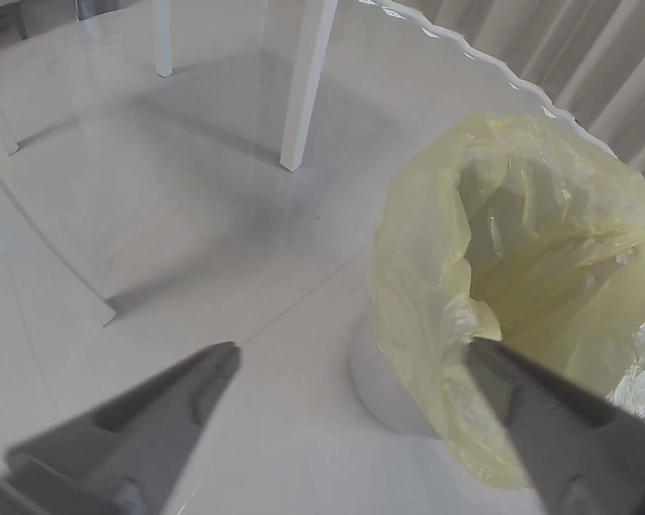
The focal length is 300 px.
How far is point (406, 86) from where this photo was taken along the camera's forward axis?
27.05 inches

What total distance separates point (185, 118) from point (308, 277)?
1.180 feet

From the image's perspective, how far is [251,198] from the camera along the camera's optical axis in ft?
1.400

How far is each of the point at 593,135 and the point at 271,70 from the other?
1172 millimetres

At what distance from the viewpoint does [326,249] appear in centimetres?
41.5

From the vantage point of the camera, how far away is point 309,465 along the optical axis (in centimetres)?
29.0

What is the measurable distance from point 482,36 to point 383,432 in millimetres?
1330

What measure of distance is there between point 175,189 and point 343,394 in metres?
0.349

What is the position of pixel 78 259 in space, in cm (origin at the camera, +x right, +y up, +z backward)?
(-31.1, -1.6, -33.1)

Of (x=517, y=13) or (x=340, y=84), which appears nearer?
(x=340, y=84)

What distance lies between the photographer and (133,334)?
31.3 centimetres

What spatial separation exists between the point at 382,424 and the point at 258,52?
0.785 metres

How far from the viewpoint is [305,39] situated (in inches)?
11.27

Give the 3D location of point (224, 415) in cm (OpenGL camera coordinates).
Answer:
(-10.1, -16.8, -30.1)

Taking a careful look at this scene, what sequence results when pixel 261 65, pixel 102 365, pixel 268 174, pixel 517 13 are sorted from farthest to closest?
1. pixel 517 13
2. pixel 261 65
3. pixel 268 174
4. pixel 102 365

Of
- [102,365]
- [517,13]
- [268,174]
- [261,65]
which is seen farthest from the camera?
[517,13]

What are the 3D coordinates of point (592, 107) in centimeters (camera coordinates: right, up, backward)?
(99.6, 50.1, -75.5)

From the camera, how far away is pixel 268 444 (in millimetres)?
293

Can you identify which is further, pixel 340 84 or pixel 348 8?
pixel 348 8

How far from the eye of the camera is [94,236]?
1.144 ft

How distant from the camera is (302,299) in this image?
0.376 meters

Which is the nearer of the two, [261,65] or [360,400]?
[360,400]

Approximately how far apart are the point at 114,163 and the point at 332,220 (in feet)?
1.156
